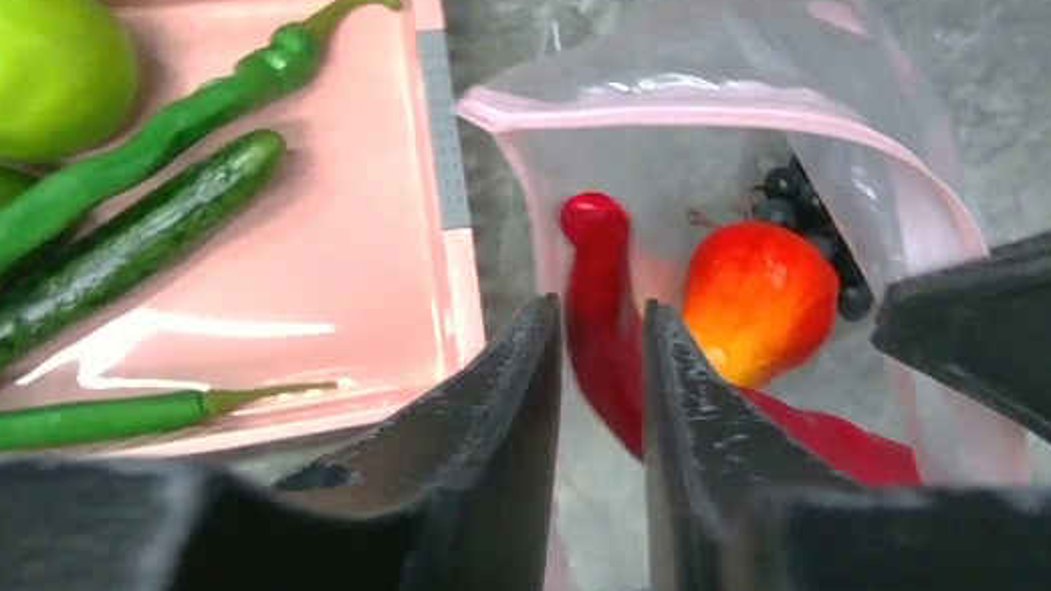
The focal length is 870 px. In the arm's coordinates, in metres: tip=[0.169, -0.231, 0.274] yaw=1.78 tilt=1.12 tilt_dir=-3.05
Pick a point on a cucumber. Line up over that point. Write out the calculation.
Cucumber: pixel (140, 243)
Where the gripper would land: (488, 375)
Gap right in the image ≈ -0.145 m
Gap up in the image ≈ 0.048 m
Image right, in the arm's axes = (cos(yaw), sin(yaw)) = (cos(1.78), sin(1.78)) = (-0.208, 0.978)
Image up, in the arm's axes = (-sin(yaw), cos(yaw)) = (-0.978, -0.208)
Move = gap right × image right + gap up × image up = -0.145 × (-0.208, 0.978) + 0.048 × (-0.978, -0.208) = (-0.017, -0.152) m
Target = tip + move = (0.169, -0.231) + (-0.017, -0.152) = (0.152, -0.383) m
Distance to move = √((-0.017)² + (-0.152)²) = 0.153 m
Lined up before moving (within 0.02 m)? 0.153 ≥ 0.02, so no
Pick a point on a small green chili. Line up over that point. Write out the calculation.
Small green chili: pixel (275, 69)
Where the gripper would land: (488, 375)
Gap right in the image ≈ -0.101 m
Gap up in the image ≈ 0.128 m
Image right, in the arm's axes = (cos(yaw), sin(yaw)) = (cos(1.78), sin(1.78)) = (-0.208, 0.978)
Image up, in the arm's axes = (-sin(yaw), cos(yaw)) = (-0.978, -0.208)
Move = gap right × image right + gap up × image up = -0.101 × (-0.208, 0.978) + 0.128 × (-0.978, -0.208) = (-0.104, -0.125) m
Target = tip + move = (0.169, -0.231) + (-0.104, -0.125) = (0.065, -0.356) m
Distance to move = √((-0.104)² + (-0.125)²) = 0.163 m
Lined up before moving (within 0.02 m)? 0.163 ≥ 0.02, so no
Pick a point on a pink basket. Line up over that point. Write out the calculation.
Pink basket: pixel (329, 297)
Where the gripper would land: (488, 375)
Gap right in the image ≈ -0.072 m
Gap up in the image ≈ 0.033 m
Image right, in the arm's axes = (cos(yaw), sin(yaw)) = (cos(1.78), sin(1.78)) = (-0.208, 0.978)
Image up, in the arm's axes = (-sin(yaw), cos(yaw)) = (-0.978, -0.208)
Move = gap right × image right + gap up × image up = -0.072 × (-0.208, 0.978) + 0.033 × (-0.978, -0.208) = (-0.017, -0.077) m
Target = tip + move = (0.169, -0.231) + (-0.017, -0.077) = (0.152, -0.308) m
Distance to move = √((-0.017)² + (-0.077)²) = 0.079 m
Lined up before moving (within 0.02 m)? 0.079 ≥ 0.02, so no
